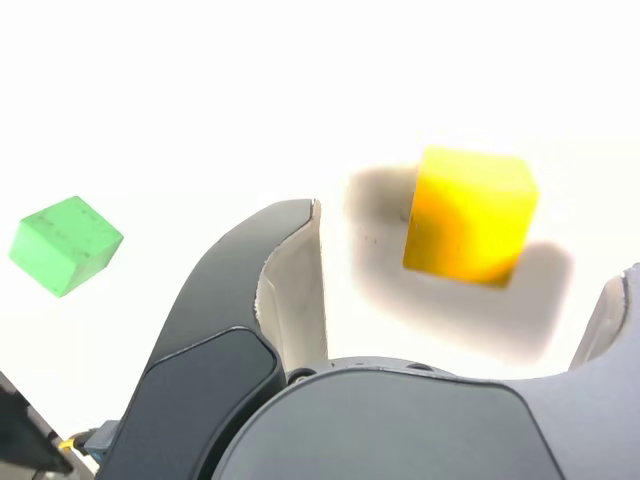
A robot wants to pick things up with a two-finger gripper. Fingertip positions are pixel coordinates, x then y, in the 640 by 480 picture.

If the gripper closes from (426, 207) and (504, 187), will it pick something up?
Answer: No

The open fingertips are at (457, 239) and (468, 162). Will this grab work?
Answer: No

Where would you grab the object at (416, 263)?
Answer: [[389, 190], [542, 217]]

